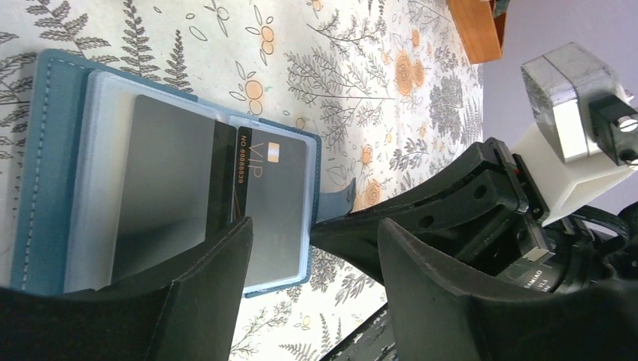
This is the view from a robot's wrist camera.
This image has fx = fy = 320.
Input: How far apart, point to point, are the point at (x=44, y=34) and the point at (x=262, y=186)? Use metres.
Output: 0.109
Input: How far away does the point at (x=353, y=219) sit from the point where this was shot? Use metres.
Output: 0.207
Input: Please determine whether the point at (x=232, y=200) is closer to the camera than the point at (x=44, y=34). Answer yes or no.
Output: No
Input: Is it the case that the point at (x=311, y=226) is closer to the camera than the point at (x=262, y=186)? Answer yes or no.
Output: No
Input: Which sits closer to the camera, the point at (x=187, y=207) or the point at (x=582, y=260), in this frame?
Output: point at (x=187, y=207)
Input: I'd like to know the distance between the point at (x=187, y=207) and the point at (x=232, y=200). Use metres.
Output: 0.025
